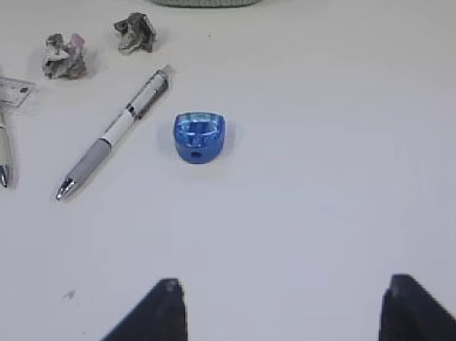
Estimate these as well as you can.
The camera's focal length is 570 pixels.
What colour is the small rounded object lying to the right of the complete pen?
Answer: The small rounded object is blue.
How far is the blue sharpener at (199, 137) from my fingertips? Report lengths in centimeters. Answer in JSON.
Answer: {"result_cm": 30.5}
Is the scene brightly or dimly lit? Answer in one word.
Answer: Brightly
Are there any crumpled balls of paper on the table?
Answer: Yes
